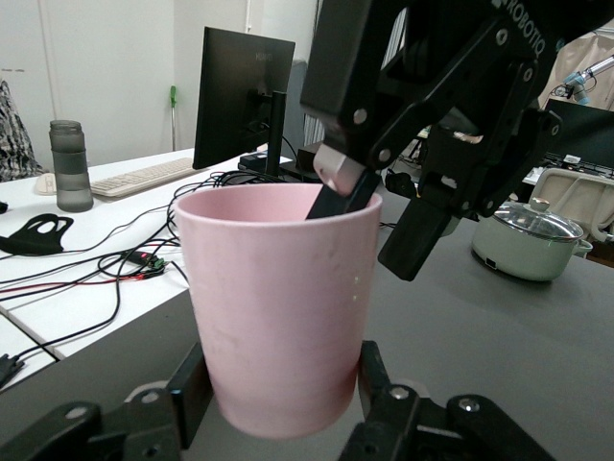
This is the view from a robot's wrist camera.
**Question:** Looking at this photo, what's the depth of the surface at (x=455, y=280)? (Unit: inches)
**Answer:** around 35.8 in

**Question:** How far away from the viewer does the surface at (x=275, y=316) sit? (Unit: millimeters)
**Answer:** around 101 mm

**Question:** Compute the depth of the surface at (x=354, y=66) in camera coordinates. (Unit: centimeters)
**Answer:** around 12.6 cm

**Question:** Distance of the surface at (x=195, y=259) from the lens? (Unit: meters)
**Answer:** around 0.104 m

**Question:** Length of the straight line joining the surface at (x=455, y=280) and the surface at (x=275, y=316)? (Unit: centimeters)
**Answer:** around 89.3 cm

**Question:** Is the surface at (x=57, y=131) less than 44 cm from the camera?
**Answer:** no

